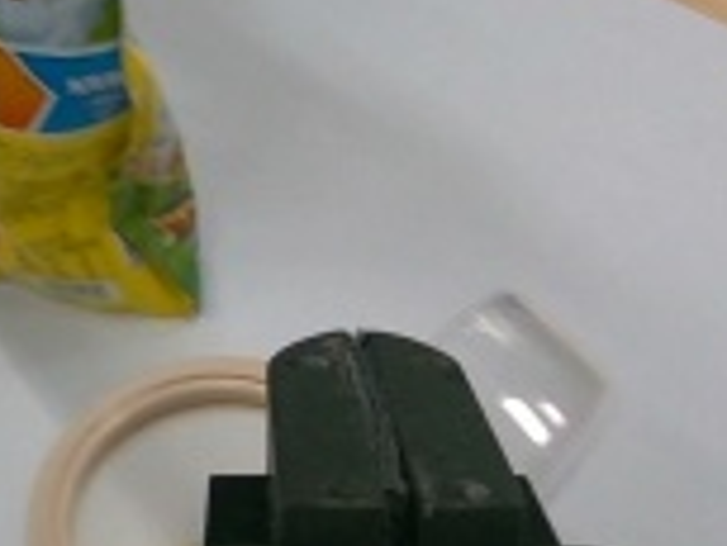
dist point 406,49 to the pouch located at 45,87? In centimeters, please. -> As the crow flies, point 406,49 to the pouch located at 45,87 is 22.4 cm.
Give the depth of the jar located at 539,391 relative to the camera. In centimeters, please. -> Measured from the camera, the jar located at 539,391 is 34.1 cm away.
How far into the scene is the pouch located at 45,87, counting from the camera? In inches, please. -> From the viewpoint of this photo, the pouch located at 45,87 is 11.3 in away.
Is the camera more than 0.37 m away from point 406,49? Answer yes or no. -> yes
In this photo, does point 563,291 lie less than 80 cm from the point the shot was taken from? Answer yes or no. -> yes
